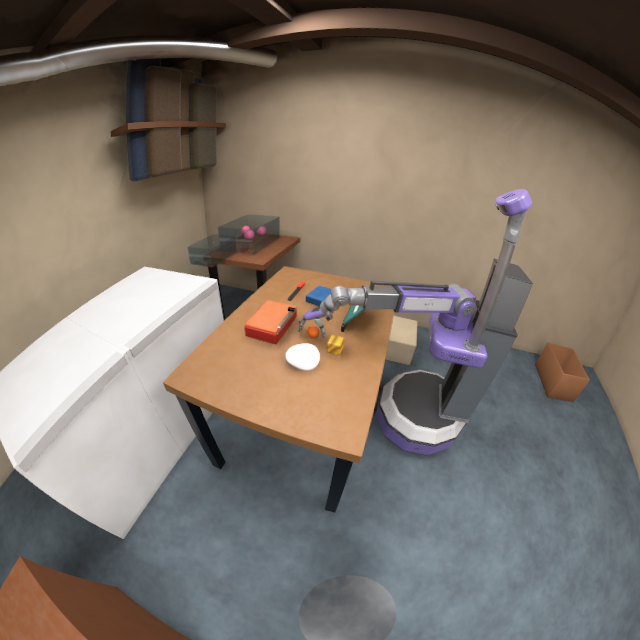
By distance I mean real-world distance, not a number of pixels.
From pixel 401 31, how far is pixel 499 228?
1.73 m

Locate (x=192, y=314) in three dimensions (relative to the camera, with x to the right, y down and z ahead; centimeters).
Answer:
(-67.9, -2.9, 135.4)

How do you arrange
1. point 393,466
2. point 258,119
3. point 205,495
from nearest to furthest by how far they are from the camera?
point 205,495, point 393,466, point 258,119

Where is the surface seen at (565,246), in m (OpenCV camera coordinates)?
(2.241, -0.671, 1.729)

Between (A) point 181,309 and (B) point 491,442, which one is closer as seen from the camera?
(A) point 181,309

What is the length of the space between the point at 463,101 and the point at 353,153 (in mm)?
1062

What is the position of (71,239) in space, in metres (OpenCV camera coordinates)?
(-1.809, -0.586, 1.353)

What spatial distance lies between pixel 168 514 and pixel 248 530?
0.47 metres

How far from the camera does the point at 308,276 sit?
1778 mm

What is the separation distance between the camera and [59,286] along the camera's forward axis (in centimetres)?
134.1

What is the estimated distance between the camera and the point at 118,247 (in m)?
1.81

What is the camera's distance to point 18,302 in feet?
3.33

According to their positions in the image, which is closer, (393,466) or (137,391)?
(137,391)

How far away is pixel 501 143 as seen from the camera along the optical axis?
5.061 feet

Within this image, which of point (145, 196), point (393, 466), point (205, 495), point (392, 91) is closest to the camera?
point (205, 495)

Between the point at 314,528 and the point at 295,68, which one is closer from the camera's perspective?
the point at 314,528

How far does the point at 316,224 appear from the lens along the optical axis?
2.48m

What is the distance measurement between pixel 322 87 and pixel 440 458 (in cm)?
297.1

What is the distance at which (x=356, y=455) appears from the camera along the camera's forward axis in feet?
2.52

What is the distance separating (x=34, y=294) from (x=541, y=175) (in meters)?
3.96

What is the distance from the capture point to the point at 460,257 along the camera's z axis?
2.19 metres

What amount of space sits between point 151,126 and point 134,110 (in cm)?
20.6

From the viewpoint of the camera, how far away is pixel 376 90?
5.404 feet
